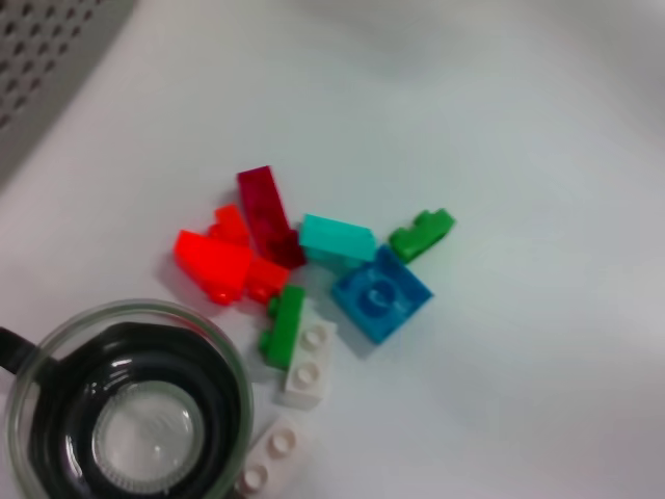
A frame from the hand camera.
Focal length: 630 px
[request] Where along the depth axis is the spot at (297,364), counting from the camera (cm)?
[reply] It's roughly 25.5cm from the lens.
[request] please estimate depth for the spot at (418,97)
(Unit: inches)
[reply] About 13.1in from the camera.
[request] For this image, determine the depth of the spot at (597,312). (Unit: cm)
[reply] 29.5cm, roughly.
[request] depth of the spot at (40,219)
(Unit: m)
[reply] I'd estimate 0.276m.
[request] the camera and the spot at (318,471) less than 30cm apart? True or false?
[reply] true
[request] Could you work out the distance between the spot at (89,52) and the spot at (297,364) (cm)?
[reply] That's roughly 16.7cm.
